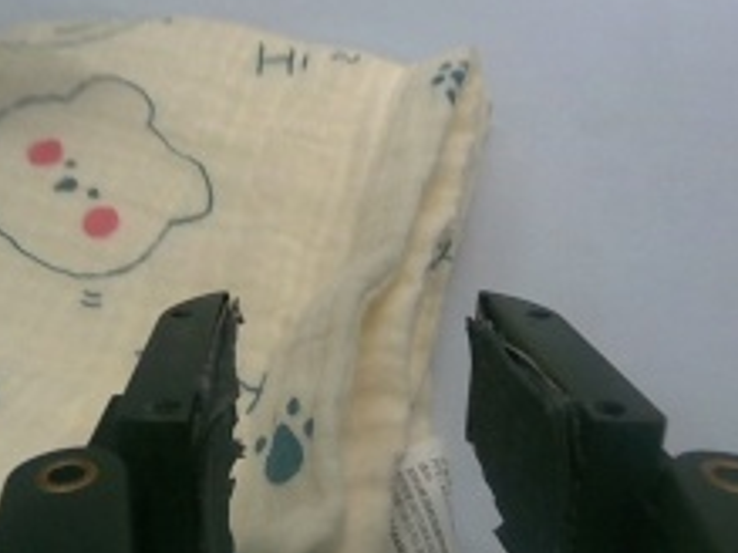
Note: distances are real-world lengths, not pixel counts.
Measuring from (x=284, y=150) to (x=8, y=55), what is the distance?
8.4cm

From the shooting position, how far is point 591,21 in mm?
236

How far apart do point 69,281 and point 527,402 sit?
0.116 metres

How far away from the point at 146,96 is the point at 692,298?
14.0 centimetres

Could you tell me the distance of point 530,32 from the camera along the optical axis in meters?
0.233

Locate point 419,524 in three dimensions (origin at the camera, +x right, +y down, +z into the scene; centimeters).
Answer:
(0.9, 4.7, 13.8)

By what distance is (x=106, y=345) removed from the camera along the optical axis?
0.155 m

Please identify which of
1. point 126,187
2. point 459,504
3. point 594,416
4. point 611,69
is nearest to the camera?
point 594,416

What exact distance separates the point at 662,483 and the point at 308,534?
6.3 centimetres

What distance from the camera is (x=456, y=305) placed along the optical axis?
0.567 ft

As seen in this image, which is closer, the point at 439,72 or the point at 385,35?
the point at 439,72

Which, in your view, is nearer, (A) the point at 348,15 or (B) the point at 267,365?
(B) the point at 267,365

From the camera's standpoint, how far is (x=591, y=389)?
78 millimetres

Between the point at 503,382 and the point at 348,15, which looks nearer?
the point at 503,382

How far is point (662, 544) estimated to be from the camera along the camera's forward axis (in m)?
0.070

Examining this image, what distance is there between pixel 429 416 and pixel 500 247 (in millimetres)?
50

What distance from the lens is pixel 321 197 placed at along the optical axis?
0.566 feet

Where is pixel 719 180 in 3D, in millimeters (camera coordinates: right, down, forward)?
(88, -24, 197)

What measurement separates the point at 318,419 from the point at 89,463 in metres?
0.063

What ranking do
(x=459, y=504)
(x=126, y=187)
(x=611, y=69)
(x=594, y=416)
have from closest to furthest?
(x=594, y=416) < (x=459, y=504) < (x=126, y=187) < (x=611, y=69)

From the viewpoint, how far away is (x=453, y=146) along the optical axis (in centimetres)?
17.9

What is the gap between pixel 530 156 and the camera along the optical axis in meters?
0.201

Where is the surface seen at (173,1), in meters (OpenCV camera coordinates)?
(-0.066, -0.093, 0.246)
